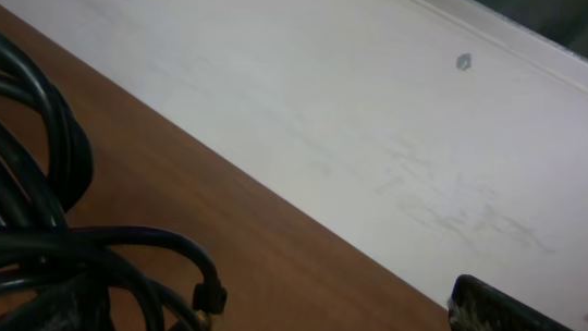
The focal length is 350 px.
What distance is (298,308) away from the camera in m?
0.47

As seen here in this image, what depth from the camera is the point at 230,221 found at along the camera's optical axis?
1.771 ft

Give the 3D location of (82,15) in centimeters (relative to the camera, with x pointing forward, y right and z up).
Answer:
(65.3, -40.2, 28.4)

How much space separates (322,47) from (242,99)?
163mm

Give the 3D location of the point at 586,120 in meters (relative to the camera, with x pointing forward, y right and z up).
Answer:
(0.417, 0.338, 0.052)

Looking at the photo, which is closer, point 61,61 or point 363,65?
point 363,65

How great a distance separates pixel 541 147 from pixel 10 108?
0.75 meters

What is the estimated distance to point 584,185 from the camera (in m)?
0.44

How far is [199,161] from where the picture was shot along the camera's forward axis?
0.61 metres

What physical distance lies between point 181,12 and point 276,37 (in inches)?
6.85

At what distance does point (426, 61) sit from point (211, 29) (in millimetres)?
328

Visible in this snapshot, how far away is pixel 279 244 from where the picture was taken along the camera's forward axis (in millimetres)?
547

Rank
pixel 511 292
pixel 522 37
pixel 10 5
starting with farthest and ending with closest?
pixel 10 5 > pixel 511 292 > pixel 522 37

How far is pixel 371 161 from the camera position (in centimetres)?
54.0

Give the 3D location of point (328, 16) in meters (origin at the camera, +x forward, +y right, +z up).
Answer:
(0.482, 0.046, 0.202)

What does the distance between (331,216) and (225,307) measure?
24.8 centimetres

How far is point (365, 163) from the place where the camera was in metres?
0.55

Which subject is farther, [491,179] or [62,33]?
[62,33]

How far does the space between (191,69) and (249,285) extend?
0.37 meters

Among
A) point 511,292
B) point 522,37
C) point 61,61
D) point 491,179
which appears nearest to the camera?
point 522,37

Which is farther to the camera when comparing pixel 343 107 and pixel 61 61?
pixel 61 61

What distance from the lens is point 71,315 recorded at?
0.250 ft

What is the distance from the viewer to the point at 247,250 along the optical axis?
510 millimetres
